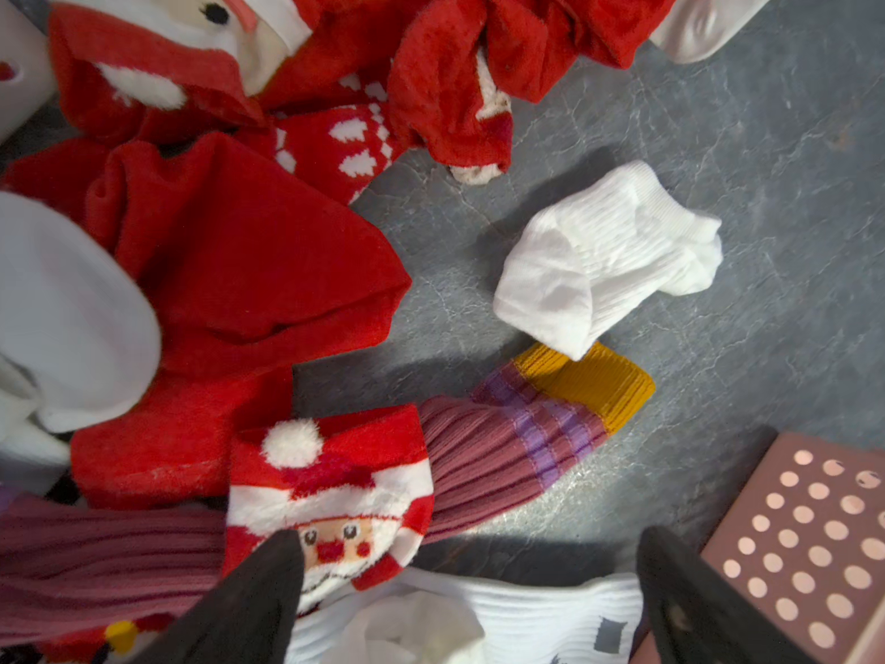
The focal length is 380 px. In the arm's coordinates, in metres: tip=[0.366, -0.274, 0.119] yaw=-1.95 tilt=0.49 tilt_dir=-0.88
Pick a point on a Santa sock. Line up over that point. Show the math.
Santa sock: pixel (332, 499)
Going straight down, the gripper lands at: (423, 458)
Gap right in the image ~ -0.037 m
Gap up in the image ~ -0.015 m
Image right, in the arm's axes = (cos(yaw), sin(yaw)) = (cos(-1.95), sin(-1.95)) = (-0.370, -0.929)
Image up, in the arm's axes = (-sin(yaw), cos(yaw)) = (0.929, -0.370)
Move = gap right * image right + gap up * image up = -0.037 * (-0.370, -0.929) + (-0.015) * (0.929, -0.370) = (0.000, 0.040) m
Goal = tip + move = (0.366, -0.274) + (0.000, 0.040) = (0.366, -0.234) m
Length of the move = sqrt(0.000**2 + 0.040**2) = 0.040 m
Lined up to begin with (within 0.02 m)? 0.040 >= 0.02, so no
